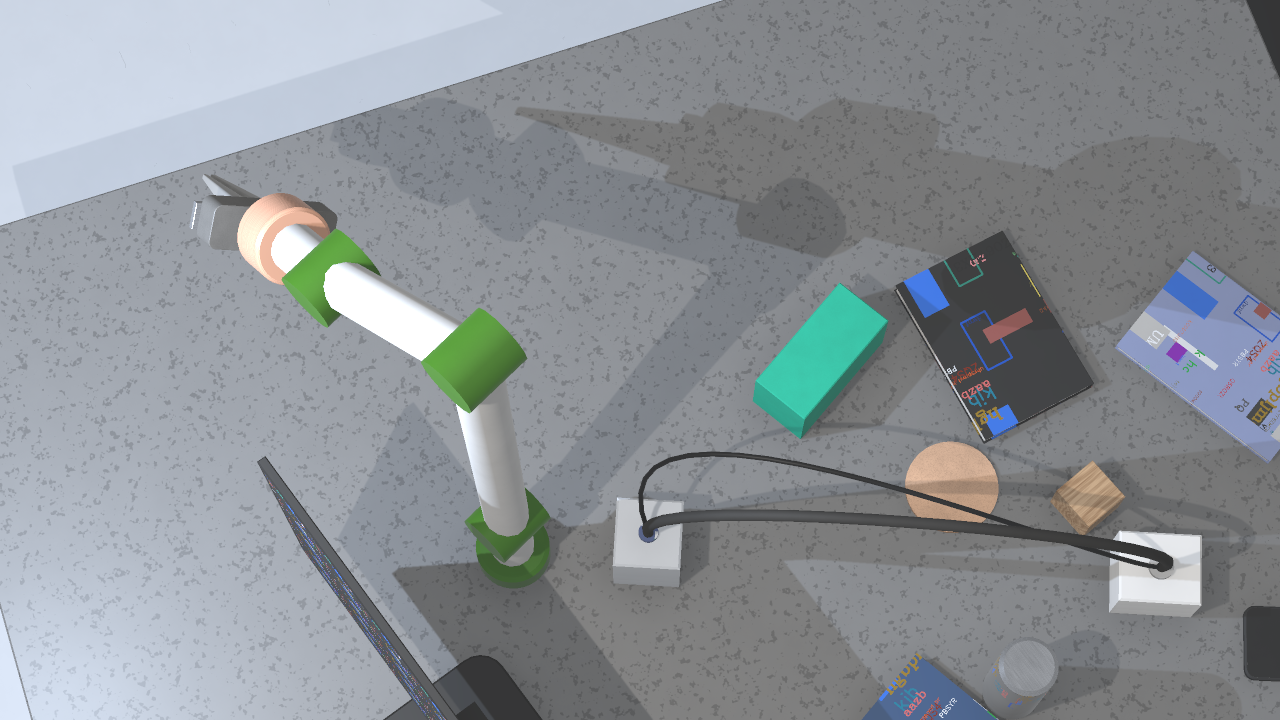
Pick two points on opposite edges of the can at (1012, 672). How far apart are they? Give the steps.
True size ≈ 5.1 cm
Edge pixels: (995, 661), (1044, 694)
Apparent size = √((1044 - 995)² + (694 - 661)²) = 59 px
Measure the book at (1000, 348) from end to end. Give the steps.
True size ≈ 17.5 cm
Edge pixels: (948, 258), (1039, 414)
Apparent size = √((1039 - 948)² + (414 - 258)²) = 181 px
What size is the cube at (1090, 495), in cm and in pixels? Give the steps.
True size ≈ 5.5 cm
Edge pixels: (1065, 518), (1109, 479)
Apparent size = √((1109 - 1065)² + (518 - 479)²) = 59 px
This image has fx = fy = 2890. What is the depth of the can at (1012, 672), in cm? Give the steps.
Distance from the camera = focal length × true size / apparent size = 2890 × 5.1 / 59 = 249.8 cm
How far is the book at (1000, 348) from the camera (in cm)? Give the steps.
Distance from the camera = focal length × true size / apparent size = 2890 × 17.5 / 181 = 279.4 cm
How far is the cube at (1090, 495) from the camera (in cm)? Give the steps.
Distance from the camera = focal length × true size / apparent size = 2890 × 5.5 / 59 = 269.4 cm
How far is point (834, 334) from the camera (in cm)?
268.5
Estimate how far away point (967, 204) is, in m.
2.799
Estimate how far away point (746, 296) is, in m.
2.773
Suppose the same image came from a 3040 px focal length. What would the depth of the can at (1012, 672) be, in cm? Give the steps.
Distance from the camera = focal length × true size / apparent size = 3040 × 5.1 / 59 = 262.8 cm
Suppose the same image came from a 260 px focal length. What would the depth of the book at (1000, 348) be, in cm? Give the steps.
Distance from the camera = focal length × true size / apparent size = 260 × 17.5 / 181 = 25.1 cm
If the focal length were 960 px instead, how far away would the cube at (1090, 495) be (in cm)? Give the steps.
Distance from the camera = focal length × true size / apparent size = 960 × 5.5 / 59 = 89.5 cm
